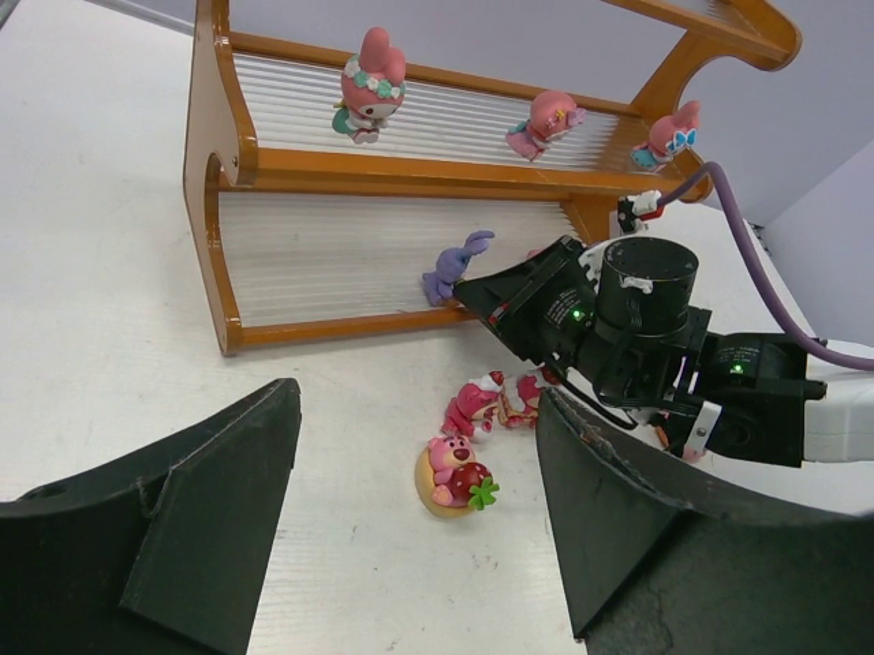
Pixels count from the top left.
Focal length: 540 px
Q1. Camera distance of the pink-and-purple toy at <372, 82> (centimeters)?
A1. 33.8 centimeters

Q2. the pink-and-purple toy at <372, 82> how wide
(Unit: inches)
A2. 1.6 inches

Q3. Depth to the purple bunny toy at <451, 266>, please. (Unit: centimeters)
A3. 50.6 centimeters

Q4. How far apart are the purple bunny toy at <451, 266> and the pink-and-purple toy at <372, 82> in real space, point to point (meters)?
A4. 0.201 meters

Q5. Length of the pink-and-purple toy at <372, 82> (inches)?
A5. 2.6 inches

